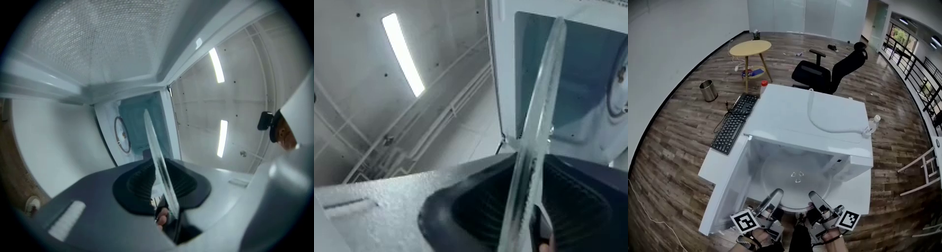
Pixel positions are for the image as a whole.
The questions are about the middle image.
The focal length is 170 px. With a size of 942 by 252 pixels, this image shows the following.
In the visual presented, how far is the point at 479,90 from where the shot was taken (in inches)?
162.24

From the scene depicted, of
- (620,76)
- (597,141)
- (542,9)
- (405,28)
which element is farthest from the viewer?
(405,28)

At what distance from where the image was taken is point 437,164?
11.112 feet

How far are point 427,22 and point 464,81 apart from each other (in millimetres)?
1542

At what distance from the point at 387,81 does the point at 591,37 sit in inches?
126.61

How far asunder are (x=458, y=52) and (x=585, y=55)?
4.262m

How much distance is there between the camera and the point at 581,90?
0.390m

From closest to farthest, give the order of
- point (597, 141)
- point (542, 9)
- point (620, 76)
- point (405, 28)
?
point (542, 9), point (620, 76), point (597, 141), point (405, 28)

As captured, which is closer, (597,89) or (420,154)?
(597,89)

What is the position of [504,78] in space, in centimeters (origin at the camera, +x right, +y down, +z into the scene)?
(4.4, -6.4, 22.2)

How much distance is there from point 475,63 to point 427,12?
1812 mm

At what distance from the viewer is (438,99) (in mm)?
3842

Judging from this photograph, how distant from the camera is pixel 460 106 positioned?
354.7cm

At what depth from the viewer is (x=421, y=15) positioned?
2.826m

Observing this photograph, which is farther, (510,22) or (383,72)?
(383,72)

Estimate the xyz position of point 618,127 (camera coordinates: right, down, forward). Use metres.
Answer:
(0.236, 0.019, 0.216)

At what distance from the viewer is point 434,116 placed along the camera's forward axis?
3583 millimetres

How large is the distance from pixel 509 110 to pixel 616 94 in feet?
0.708

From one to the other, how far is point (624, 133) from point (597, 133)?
113mm

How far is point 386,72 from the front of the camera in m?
2.850

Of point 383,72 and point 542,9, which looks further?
point 383,72

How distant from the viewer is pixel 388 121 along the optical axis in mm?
3322

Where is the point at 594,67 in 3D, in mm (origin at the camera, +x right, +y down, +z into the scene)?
(320, -139, 346)
